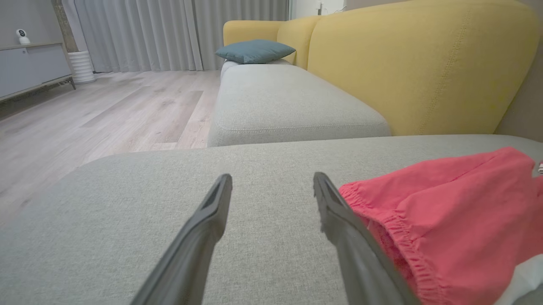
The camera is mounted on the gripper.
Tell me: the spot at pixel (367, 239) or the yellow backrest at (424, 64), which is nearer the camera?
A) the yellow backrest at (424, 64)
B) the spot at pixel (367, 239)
B)
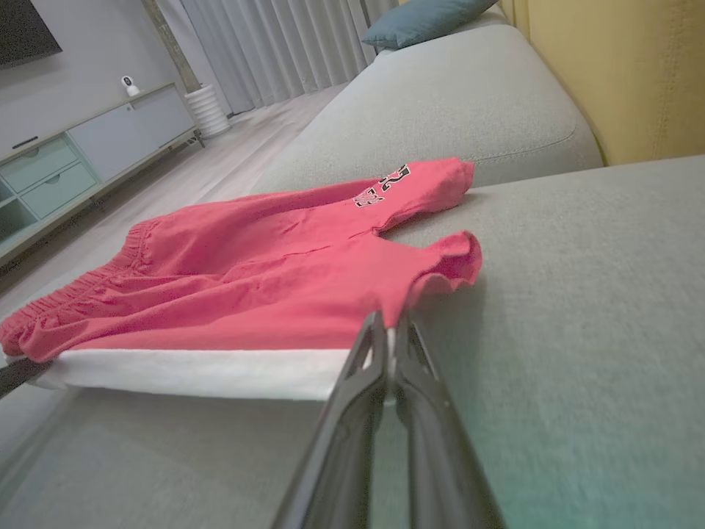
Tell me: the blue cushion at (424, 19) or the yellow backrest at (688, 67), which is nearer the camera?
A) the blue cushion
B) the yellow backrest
B)
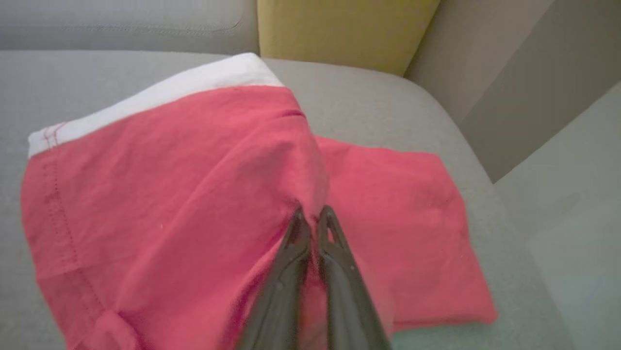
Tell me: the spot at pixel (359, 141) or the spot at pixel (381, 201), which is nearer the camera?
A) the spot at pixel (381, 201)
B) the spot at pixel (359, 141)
A)
